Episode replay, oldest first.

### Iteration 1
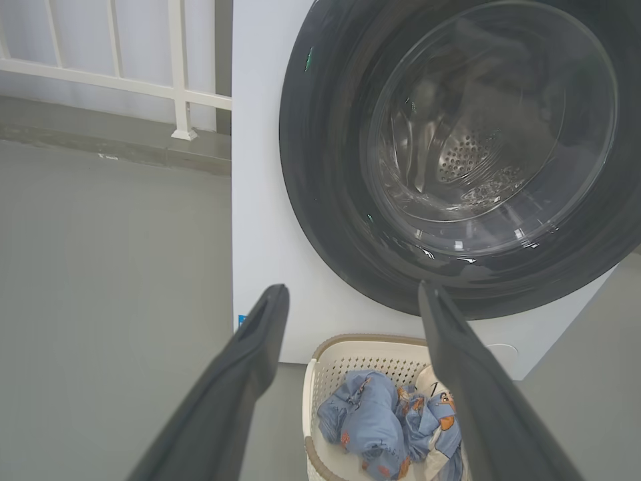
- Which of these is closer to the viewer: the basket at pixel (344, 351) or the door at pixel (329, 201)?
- The door is nearer the lens.

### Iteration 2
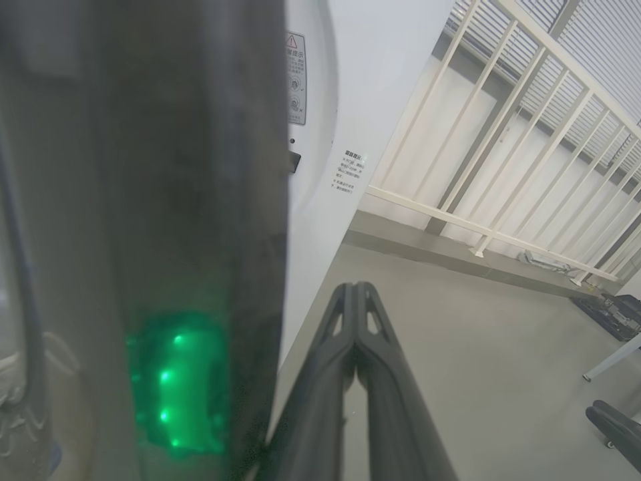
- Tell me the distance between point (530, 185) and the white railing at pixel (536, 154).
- It comes to 5.4 inches.
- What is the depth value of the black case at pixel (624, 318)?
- Around 64.7 inches.
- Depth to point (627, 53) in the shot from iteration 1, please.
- Close to 11.2 inches.

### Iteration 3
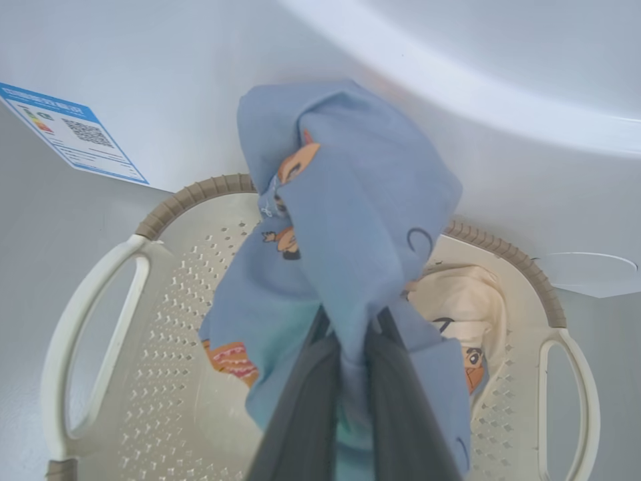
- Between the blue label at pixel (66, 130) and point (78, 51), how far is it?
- They're about 4.0 inches apart.
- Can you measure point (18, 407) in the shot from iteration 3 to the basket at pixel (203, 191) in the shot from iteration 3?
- Close to 9.2 inches.

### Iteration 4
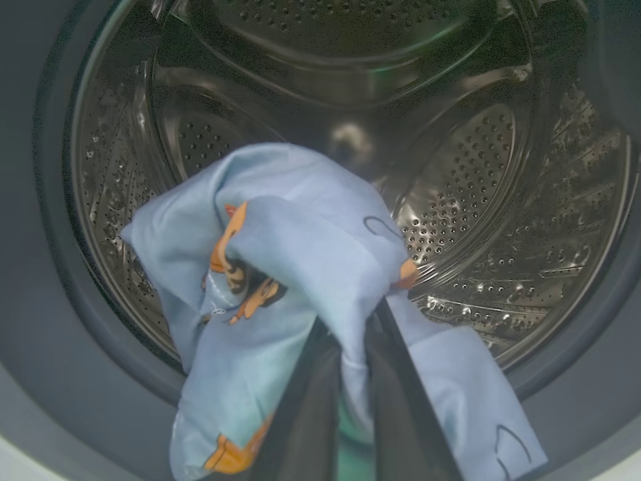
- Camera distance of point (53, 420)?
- About 5.7 inches from the camera.
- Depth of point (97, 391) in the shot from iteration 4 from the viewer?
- 6.8 inches from the camera.
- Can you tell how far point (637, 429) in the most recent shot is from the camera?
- Somewhere near 5.2 inches.
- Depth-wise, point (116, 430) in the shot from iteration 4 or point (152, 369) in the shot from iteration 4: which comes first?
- Point (116, 430) in the shot from iteration 4, by the look of it.
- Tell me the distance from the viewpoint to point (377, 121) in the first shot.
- Approximately 14.7 inches.
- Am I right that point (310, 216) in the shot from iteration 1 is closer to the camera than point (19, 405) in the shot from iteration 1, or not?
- yes
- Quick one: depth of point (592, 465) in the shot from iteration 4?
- Close to 5.8 inches.
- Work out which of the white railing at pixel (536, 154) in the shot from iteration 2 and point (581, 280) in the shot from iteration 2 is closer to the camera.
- The white railing at pixel (536, 154) in the shot from iteration 2 is in front.
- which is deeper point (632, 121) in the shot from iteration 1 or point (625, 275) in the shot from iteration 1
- The farther one is point (625, 275) in the shot from iteration 1.
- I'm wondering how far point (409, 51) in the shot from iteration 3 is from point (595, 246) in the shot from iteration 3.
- Estimated: 8.8 inches.
